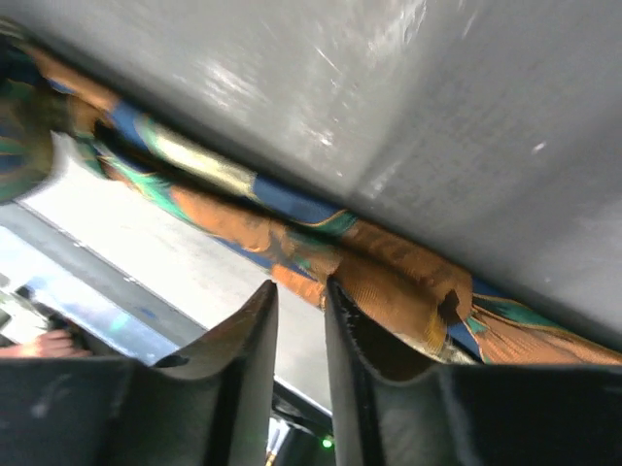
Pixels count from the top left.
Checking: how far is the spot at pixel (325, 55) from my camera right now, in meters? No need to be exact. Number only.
0.09
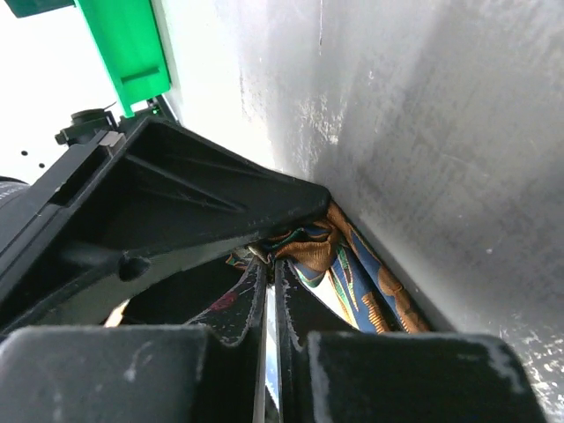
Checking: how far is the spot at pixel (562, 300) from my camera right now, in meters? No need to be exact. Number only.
0.07
